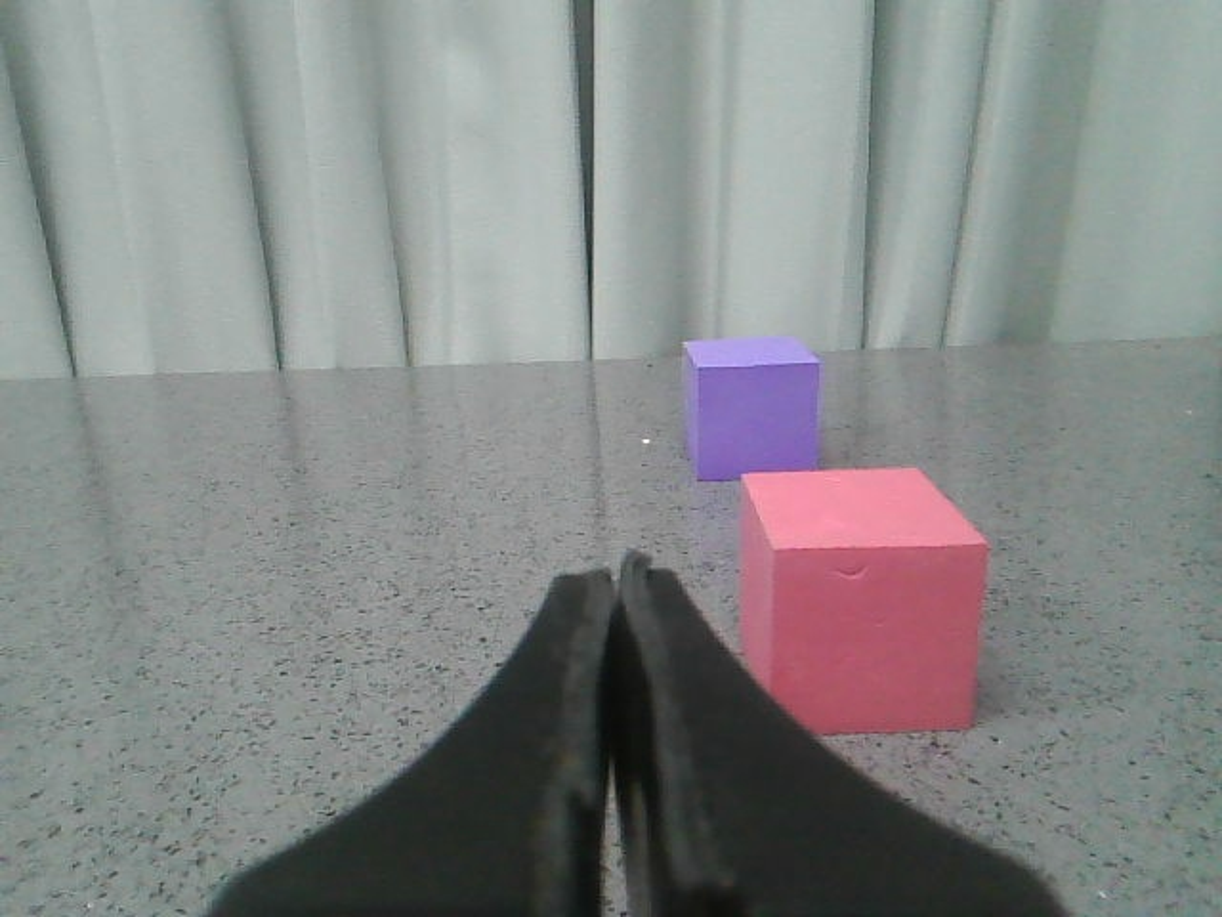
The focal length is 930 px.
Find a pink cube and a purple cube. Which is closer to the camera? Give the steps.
Pink cube: pixel (862, 598), depth ≈ 26.2 cm
Purple cube: pixel (753, 407), depth ≈ 46.2 cm
Compare the depths: 26.2 < 46.2
Answer: pink cube
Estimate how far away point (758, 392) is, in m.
0.460
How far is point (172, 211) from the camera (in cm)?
67.5
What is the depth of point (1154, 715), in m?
0.279
